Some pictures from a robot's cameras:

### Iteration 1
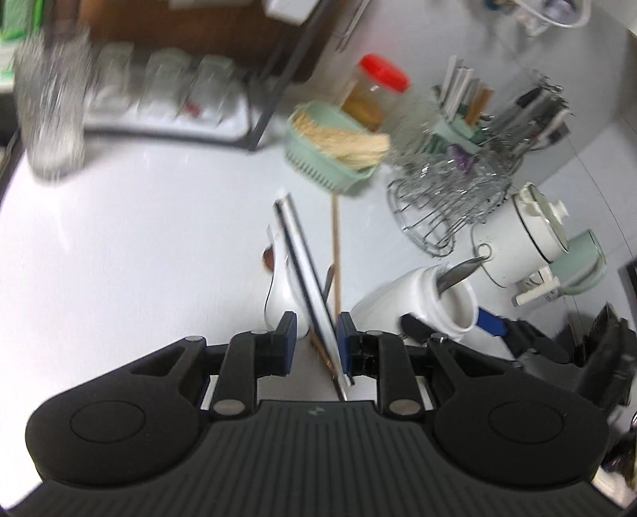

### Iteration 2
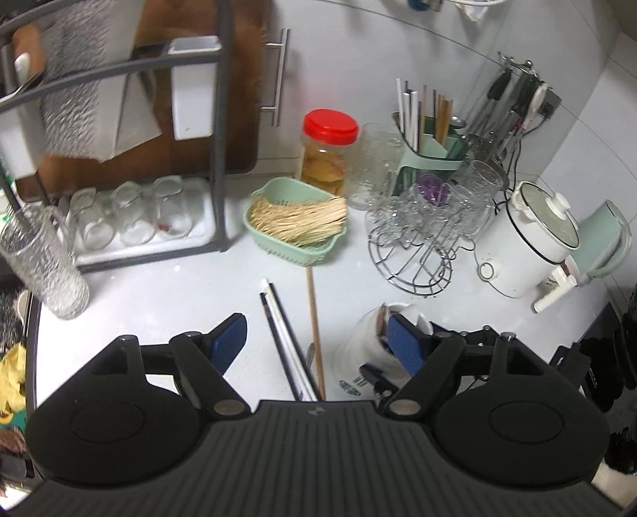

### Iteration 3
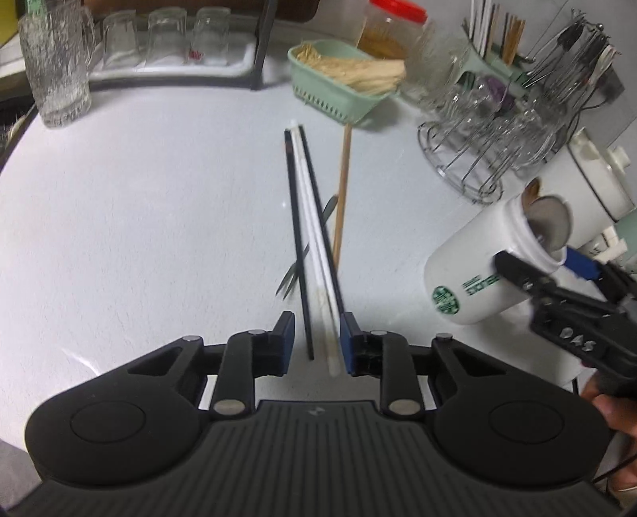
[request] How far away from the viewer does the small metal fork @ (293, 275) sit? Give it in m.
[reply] 0.249 m
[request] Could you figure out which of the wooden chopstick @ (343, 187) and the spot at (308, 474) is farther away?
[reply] The wooden chopstick @ (343, 187)
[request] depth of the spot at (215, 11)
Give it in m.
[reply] 0.283 m
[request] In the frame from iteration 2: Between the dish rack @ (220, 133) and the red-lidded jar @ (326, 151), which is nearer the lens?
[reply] The dish rack
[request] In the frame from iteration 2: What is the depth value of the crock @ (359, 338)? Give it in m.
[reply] 0.299 m
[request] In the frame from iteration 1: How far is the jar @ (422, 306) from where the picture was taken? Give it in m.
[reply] 0.239 m
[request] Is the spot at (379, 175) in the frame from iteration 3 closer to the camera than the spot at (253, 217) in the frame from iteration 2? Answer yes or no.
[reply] Yes
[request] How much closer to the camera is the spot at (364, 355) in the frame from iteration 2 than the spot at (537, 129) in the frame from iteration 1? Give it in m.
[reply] 0.231 m
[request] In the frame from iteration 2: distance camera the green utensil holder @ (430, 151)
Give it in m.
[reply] 0.530 m
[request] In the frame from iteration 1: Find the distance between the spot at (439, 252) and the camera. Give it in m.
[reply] 0.505 m
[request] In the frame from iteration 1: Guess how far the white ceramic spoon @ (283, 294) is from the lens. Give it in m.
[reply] 0.317 m
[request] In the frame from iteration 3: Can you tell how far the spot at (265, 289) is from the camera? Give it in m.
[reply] 0.236 m
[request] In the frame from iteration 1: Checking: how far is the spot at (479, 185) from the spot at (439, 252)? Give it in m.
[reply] 0.151 m
